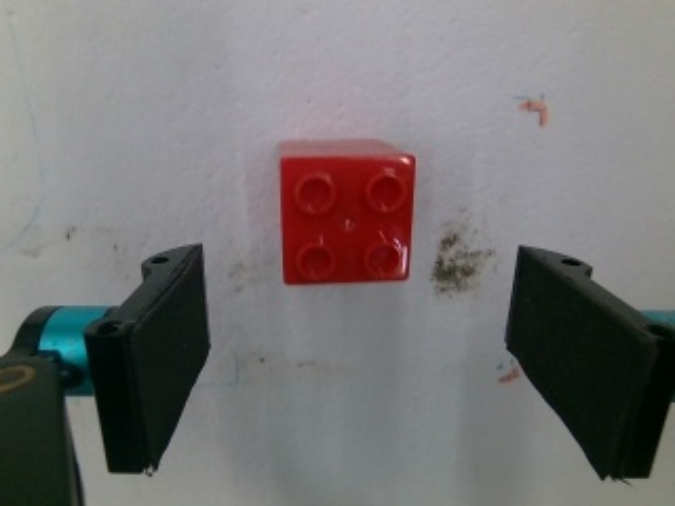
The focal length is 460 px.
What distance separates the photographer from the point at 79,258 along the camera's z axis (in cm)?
14.1

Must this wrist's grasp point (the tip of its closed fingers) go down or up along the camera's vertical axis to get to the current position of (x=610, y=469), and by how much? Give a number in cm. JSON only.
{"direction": "down", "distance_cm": 2.7}

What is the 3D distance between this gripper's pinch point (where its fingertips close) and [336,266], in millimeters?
8

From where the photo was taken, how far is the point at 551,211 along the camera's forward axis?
15.7 cm

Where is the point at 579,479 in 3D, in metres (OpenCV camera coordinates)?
(0.102, 0.096, 0.198)

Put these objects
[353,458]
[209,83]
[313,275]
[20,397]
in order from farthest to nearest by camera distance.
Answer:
[353,458]
[209,83]
[313,275]
[20,397]

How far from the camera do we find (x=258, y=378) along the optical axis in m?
0.163

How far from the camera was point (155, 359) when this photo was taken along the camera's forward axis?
0.074m

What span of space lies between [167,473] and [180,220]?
0.100 meters

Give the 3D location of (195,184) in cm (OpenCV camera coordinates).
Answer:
(-4.4, -2.1, 13.9)

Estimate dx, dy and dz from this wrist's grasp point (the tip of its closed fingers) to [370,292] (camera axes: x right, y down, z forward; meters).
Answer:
(0.007, 0.006, 0.043)

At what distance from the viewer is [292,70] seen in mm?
132

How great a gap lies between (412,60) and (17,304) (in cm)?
14.6

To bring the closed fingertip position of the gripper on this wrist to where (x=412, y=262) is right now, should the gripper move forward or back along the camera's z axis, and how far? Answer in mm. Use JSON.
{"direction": "forward", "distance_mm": 42}

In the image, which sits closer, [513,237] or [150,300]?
[150,300]

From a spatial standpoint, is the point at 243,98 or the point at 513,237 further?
the point at 513,237

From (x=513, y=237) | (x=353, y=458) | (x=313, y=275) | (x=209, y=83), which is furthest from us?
(x=353, y=458)

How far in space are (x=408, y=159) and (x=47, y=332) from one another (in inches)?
3.12

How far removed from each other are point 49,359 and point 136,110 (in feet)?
0.272

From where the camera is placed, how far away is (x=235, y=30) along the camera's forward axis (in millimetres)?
127

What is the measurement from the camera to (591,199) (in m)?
0.157

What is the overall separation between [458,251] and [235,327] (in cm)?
8.0

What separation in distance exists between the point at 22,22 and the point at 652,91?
18.8cm

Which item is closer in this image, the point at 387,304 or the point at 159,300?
the point at 159,300

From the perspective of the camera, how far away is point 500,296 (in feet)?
0.540

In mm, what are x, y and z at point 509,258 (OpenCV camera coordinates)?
(59, 2, 161)

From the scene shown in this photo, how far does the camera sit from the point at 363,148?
0.120 metres
